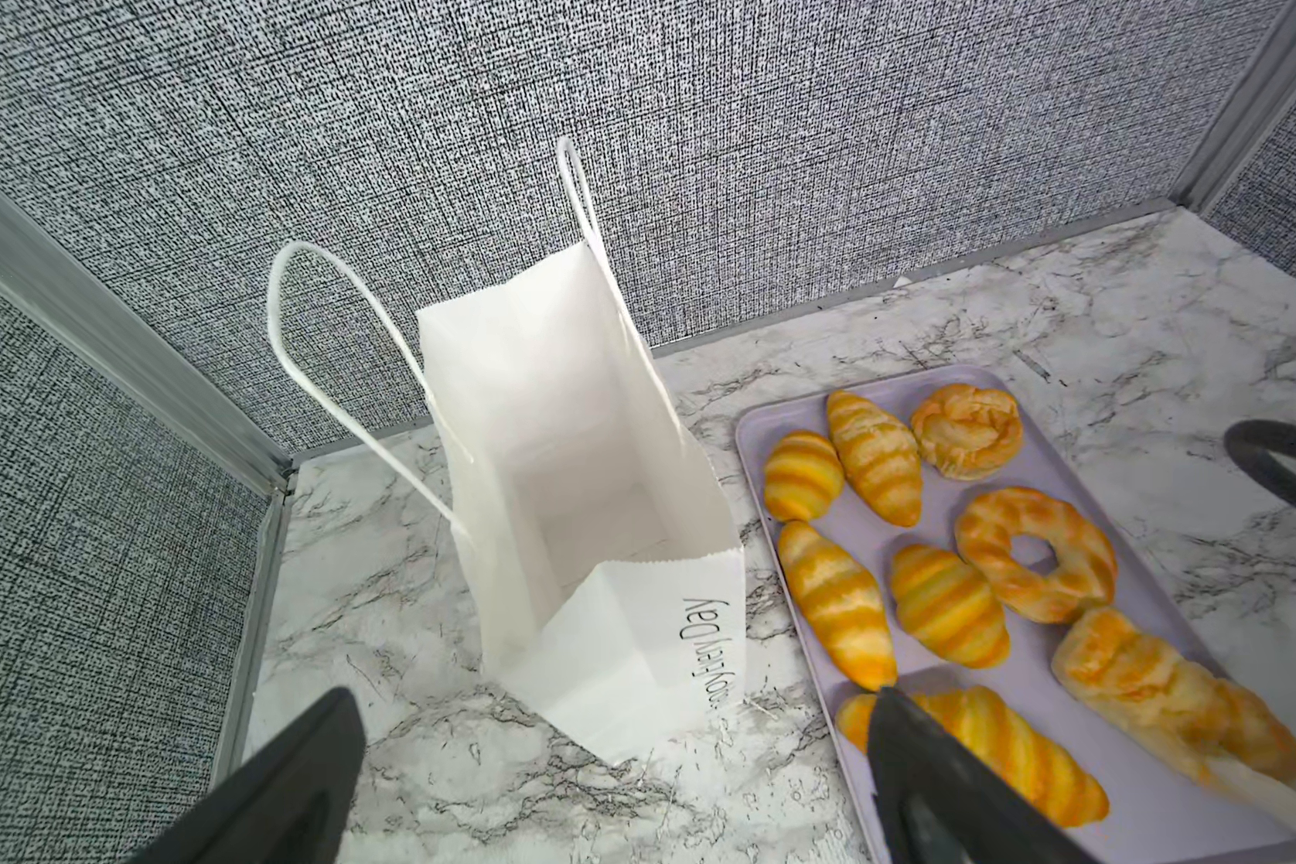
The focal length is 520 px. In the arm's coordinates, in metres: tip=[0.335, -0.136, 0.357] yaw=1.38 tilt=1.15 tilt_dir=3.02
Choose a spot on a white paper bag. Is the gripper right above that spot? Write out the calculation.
White paper bag: at (541, 387)
Going straight down, the gripper lands at: (679, 828)
Offset right in the image: about -0.070 m
Offset up in the image: about 0.242 m
Image right, in the arm's axes = (cos(yaw), sin(yaw)) = (cos(1.38), sin(1.38)) = (0.190, 0.982)
Image up, in the arm's axes = (-sin(yaw), cos(yaw)) = (-0.982, 0.190)
Move = offset right * image right + offset up * image up = -0.070 * (0.190, 0.982) + 0.242 * (-0.982, 0.190) = (-0.251, -0.023) m
Target = tip + move = (0.335, -0.136) + (-0.251, -0.023) = (0.084, -0.159) m
Length of the move = sqrt((-0.251)^2 + (-0.023)^2) = 0.252 m
Lined up (within 0.02 m)? 0.252 >= 0.02, so no
